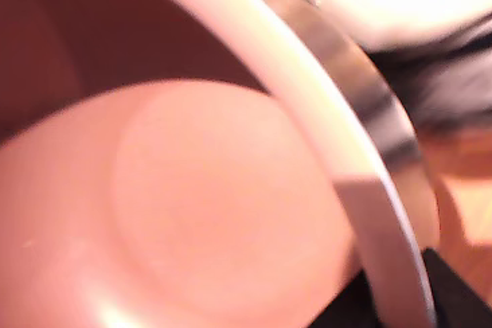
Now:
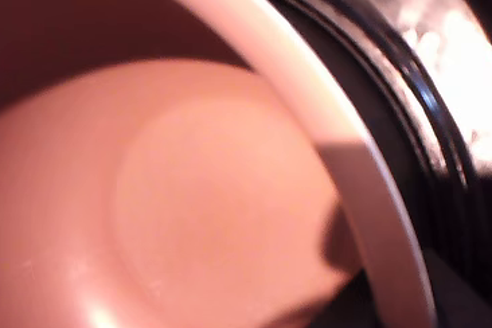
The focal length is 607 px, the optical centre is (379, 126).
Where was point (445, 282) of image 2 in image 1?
on the gripper
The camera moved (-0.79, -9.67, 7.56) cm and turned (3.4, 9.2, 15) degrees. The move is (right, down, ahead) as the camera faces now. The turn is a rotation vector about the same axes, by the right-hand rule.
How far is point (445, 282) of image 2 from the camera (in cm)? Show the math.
In image 1: it moves with the camera, so can't triangulate
Depth by eye ~ 11.2 cm
